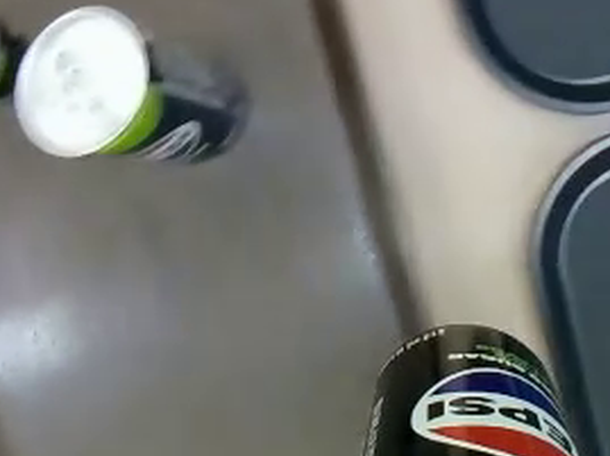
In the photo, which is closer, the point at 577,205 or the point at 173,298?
the point at 577,205

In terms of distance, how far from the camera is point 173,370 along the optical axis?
417 millimetres

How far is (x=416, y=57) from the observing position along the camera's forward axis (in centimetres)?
37.7

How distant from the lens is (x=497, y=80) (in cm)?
36.8

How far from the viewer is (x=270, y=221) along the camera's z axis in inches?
15.65

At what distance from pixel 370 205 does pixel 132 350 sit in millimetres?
147

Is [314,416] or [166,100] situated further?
[314,416]

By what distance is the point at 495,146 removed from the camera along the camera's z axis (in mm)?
371

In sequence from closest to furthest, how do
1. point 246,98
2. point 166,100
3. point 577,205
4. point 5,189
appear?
point 166,100 → point 577,205 → point 246,98 → point 5,189

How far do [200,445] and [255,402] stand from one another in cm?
4.0

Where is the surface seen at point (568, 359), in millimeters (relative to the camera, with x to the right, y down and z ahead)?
(121, 60, 364)

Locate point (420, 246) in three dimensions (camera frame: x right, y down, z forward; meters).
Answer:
(0.054, 0.008, 0.382)

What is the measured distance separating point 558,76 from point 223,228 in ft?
0.57

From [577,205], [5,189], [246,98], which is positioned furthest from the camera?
[5,189]

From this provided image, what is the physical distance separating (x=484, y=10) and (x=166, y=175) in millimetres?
173

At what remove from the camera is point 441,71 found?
37.5 cm

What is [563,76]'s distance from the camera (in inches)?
14.11

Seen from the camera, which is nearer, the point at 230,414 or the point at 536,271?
the point at 536,271

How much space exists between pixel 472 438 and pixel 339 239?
0.818 feet

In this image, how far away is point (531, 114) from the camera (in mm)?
365

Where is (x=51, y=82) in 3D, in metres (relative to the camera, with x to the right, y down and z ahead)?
(-0.094, -0.055, 0.293)

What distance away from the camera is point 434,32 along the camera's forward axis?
1.228ft

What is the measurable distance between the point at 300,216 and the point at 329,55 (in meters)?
0.08
